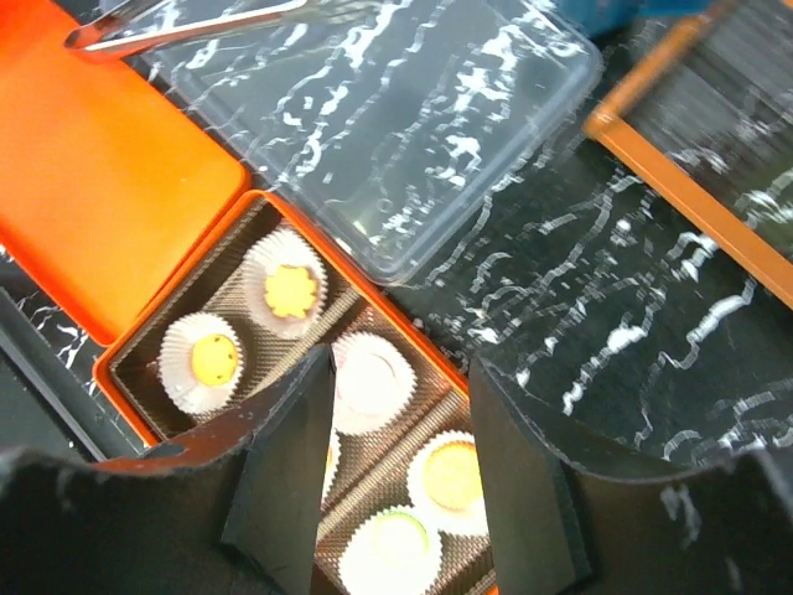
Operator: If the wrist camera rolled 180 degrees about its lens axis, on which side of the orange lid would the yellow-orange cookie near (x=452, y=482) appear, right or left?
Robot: left
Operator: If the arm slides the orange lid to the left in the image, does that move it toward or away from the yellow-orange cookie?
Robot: away from
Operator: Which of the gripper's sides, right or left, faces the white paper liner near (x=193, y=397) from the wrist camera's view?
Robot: left
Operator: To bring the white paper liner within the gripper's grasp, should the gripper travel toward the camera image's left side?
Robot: yes
